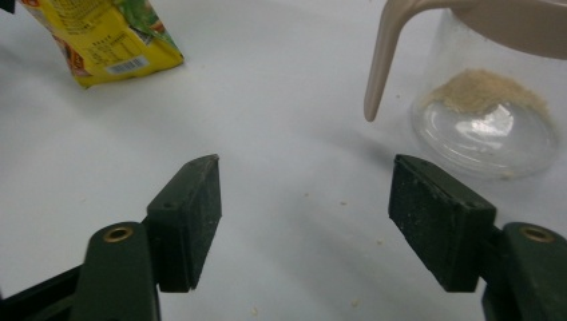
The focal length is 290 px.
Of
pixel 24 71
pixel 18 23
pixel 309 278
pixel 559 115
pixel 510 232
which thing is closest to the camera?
pixel 510 232

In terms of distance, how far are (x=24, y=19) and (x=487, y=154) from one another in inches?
19.78

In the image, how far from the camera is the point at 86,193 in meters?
0.190

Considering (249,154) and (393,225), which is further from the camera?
(249,154)

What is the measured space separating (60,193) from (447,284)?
22.5cm

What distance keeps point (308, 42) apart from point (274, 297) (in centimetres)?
20.4

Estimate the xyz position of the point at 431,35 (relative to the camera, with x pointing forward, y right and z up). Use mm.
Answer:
(232, 119, 100)

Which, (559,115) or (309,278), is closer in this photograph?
(309,278)

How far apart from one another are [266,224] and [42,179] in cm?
16.7

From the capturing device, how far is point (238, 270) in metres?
0.146

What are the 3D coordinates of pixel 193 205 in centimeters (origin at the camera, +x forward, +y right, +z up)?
(7.1, -2.2, -1.1)

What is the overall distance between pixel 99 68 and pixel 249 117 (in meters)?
0.138

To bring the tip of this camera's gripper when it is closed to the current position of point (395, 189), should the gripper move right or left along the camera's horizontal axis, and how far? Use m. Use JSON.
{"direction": "right", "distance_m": 0.028}

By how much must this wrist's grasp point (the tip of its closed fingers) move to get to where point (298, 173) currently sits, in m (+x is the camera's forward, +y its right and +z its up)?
(0.064, 0.001, -0.001)

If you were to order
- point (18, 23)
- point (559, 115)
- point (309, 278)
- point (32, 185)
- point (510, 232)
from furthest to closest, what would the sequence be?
point (18, 23), point (32, 185), point (559, 115), point (309, 278), point (510, 232)

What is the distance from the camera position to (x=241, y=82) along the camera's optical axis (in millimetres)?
233

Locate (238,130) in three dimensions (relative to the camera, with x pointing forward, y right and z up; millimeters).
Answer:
(203, -31, 21)

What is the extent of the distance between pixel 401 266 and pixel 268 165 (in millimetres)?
93

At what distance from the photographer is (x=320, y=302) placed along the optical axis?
13.3 centimetres

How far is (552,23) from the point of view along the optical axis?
9.3cm

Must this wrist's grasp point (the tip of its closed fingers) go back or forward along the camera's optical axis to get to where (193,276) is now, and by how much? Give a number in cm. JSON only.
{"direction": "back", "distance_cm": 4.2}

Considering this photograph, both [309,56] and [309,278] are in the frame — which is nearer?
[309,278]

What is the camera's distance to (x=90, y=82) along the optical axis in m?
0.253

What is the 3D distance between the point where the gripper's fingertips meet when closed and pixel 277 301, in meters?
0.065

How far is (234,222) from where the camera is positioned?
16.2cm

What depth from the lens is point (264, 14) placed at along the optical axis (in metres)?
0.289

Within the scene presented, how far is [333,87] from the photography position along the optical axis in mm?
214
